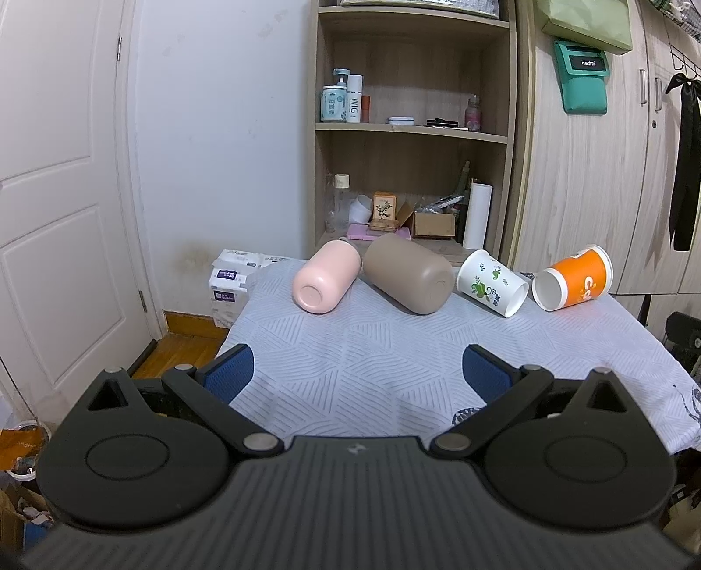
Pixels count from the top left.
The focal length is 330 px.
> A vertical partition drawn in the image halfway between the taupe cup at (407,273) and the orange paper cup at (574,278) splits the picture in two. Which part holds the orange paper cup at (574,278): right or left?
(1) right
(2) left
1
> Which direction, left or right as seen by the camera, moves the white floral paper cup at (492,283) horizontally farther from the pink cup at (324,278)?
(1) left
(2) right
2
> Facing the camera, which way do I nudge the pink cup at (324,278) so it gets nearer the orange paper cup at (574,278), my right or left?
(1) left
(2) right
1
